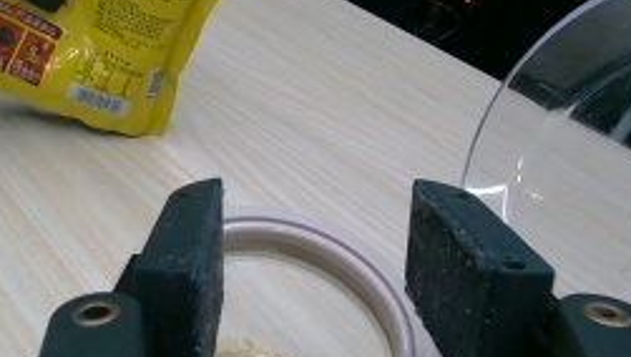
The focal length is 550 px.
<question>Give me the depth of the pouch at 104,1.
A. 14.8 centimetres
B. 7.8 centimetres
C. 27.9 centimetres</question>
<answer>C. 27.9 centimetres</answer>
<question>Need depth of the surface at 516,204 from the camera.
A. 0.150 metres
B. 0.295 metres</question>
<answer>A. 0.150 metres</answer>
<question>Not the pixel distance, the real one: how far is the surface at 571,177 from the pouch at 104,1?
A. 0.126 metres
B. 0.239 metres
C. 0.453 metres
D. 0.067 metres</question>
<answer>B. 0.239 metres</answer>
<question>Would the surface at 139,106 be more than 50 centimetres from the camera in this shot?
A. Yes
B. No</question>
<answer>B. No</answer>
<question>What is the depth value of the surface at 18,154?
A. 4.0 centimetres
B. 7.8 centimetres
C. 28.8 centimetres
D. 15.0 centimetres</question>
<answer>C. 28.8 centimetres</answer>
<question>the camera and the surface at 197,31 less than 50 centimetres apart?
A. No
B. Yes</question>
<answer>B. Yes</answer>
